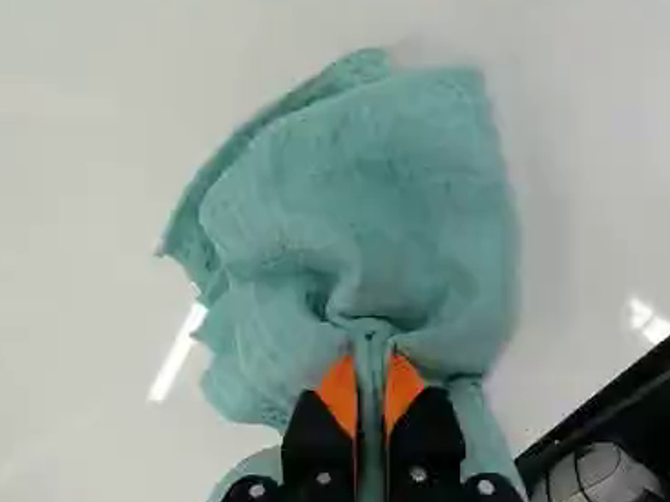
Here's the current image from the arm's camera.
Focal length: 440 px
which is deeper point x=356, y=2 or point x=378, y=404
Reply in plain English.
That's point x=356, y=2.

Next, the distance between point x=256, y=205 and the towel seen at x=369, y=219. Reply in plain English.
Estimated: 4.6 cm.

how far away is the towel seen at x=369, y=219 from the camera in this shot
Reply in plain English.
The depth is 17.7 cm.

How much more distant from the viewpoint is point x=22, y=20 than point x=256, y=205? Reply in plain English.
Roughly 8.4 cm.

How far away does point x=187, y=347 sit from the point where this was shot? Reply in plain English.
Its depth is about 28.1 cm.

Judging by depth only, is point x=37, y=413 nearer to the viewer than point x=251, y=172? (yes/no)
no

